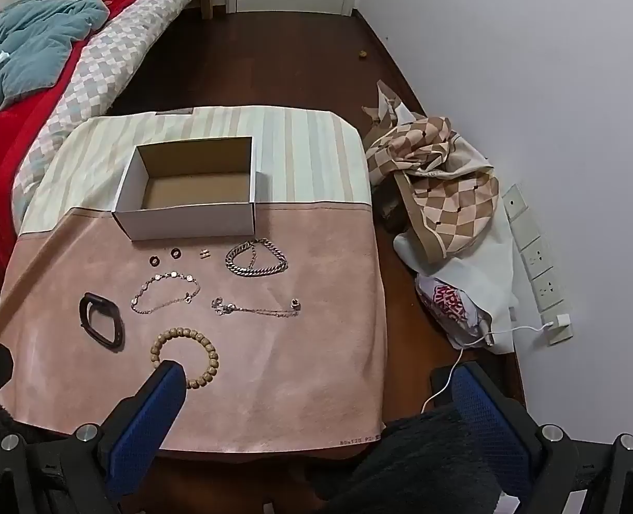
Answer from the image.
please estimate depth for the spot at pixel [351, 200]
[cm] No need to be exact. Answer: 46 centimeters
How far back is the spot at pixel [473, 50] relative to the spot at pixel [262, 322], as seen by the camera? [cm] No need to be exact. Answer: 45 centimeters
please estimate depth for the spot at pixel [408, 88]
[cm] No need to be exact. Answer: 134 centimeters
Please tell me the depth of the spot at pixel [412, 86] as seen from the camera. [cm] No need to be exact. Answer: 131 centimeters
